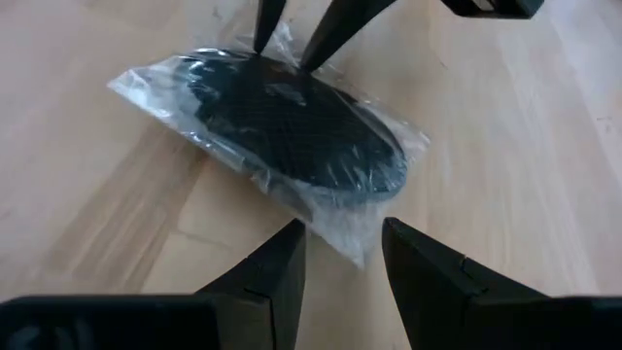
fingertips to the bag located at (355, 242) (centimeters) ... 1.4
